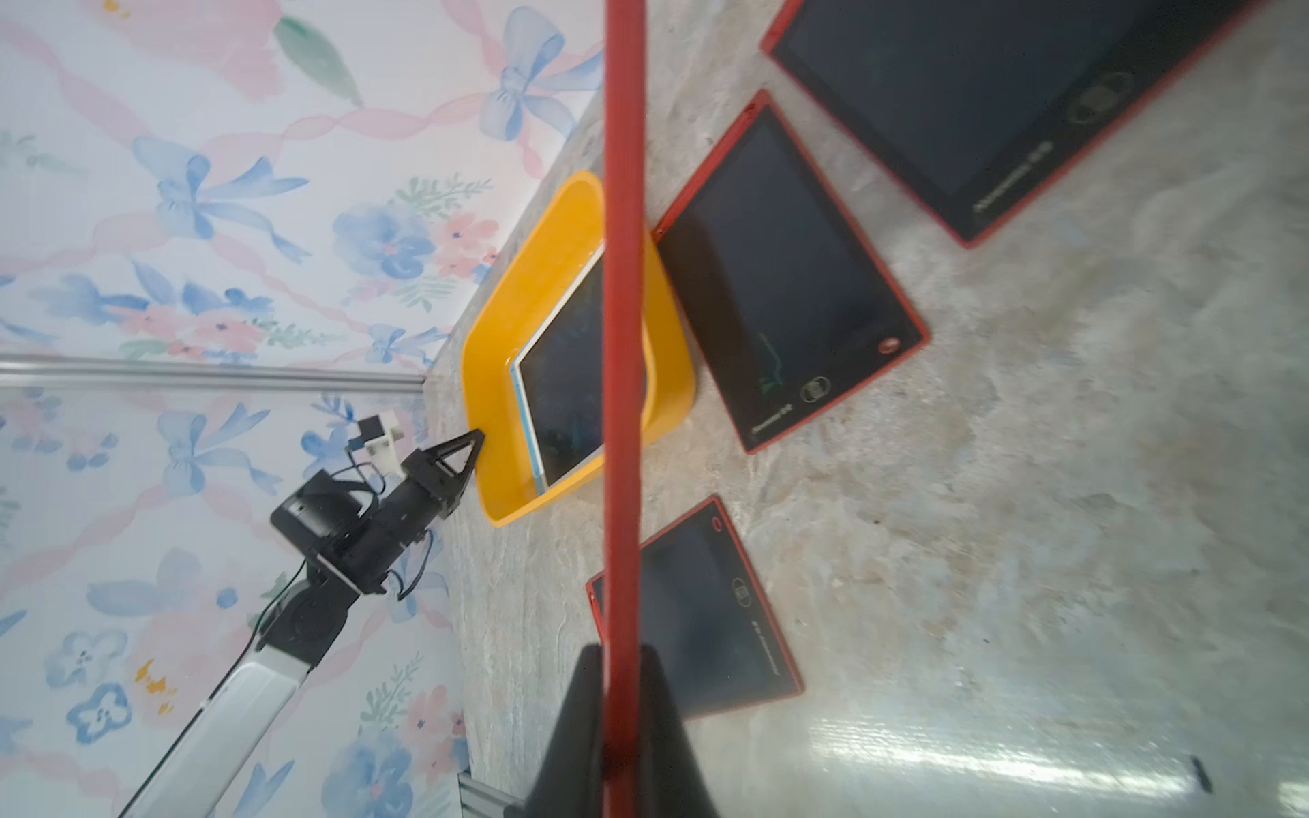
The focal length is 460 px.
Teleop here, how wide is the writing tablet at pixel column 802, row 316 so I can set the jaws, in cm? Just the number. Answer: 14.7
